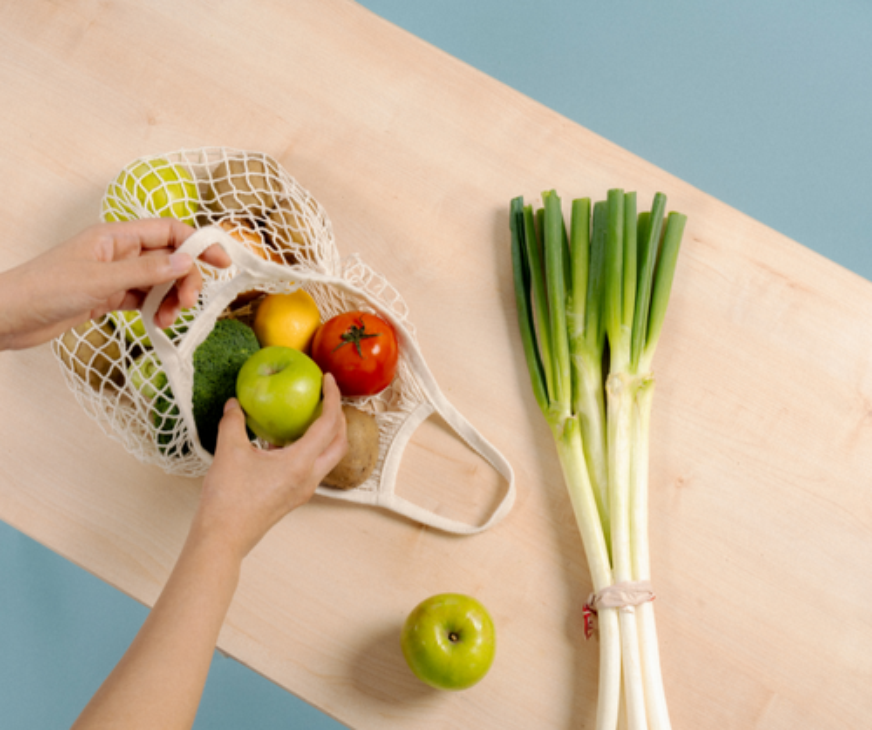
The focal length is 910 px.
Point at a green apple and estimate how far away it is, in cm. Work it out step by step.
Location: (279, 394)
Edge pixels: (276, 347), (283, 445)
Apparent size = sqrt((283 - 276)^2 + (445 - 347)^2) = 98 px
Actual size: about 7.3 cm
Distance = focal length * actual size / apparent size = 910 * 7.3 / 98 = 67.8 cm
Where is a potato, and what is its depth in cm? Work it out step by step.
Location: (356, 452)
Edge pixels: (346, 488), (367, 413)
Apparent size = sqrt((367 - 346)^2 + (488 - 413)^2) = 78 px
Actual size: about 6.3 cm
Distance = focal length * actual size / apparent size = 910 * 6.3 / 78 = 73.5 cm
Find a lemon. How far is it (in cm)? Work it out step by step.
Location: (286, 321)
Edge pixels: (255, 328), (320, 314)
Apparent size = sqrt((320 - 255)^2 + (328 - 314)^2) = 66 px
Actual size: about 5.4 cm
Distance = focal length * actual size / apparent size = 910 * 5.4 / 66 = 74.5 cm
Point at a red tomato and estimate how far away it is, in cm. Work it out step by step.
Location: (356, 352)
Edge pixels: (325, 323), (389, 382)
Apparent size = sqrt((389 - 325)^2 + (382 - 323)^2) = 87 px
Actual size: about 7.0 cm
Distance = focal length * actual size / apparent size = 910 * 7.0 / 87 = 73.2 cm
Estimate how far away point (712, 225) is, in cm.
83.1
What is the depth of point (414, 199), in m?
0.832
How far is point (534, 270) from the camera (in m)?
0.800
